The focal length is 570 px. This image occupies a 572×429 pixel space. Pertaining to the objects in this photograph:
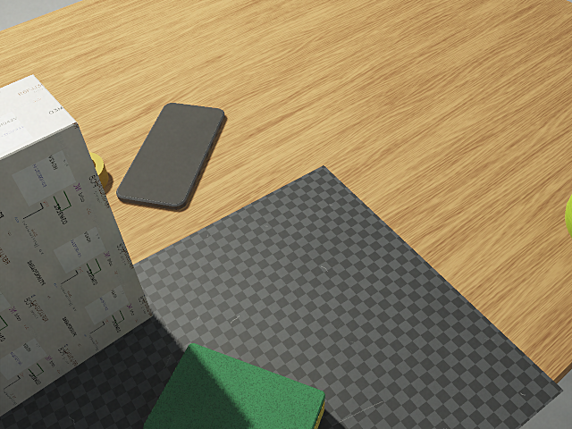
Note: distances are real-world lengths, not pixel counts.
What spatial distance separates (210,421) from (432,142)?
14.71 inches

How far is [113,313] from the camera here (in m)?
0.447

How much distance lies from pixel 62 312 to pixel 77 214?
8.7 centimetres

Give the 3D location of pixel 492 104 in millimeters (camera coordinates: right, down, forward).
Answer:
(235, -126, 654)

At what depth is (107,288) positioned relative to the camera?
0.425 metres

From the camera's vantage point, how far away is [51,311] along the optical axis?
1.313 ft

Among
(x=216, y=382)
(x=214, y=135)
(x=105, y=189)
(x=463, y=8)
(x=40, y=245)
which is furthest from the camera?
(x=463, y=8)

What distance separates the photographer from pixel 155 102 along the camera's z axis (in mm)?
672

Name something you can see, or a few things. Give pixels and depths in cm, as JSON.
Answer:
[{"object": "phone", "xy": [172, 156], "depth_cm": 59.9}]

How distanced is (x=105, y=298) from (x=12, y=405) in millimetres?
108

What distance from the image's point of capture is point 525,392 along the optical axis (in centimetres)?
43.4

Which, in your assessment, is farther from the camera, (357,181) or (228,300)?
(357,181)

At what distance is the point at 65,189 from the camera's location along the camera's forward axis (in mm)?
346

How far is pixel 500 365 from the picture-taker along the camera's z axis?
1.470 ft

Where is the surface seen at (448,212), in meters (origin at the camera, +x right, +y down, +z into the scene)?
(0.156, -0.002, 0.552)

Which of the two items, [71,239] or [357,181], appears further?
[357,181]

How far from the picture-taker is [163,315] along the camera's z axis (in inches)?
19.09

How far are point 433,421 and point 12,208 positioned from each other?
320 millimetres
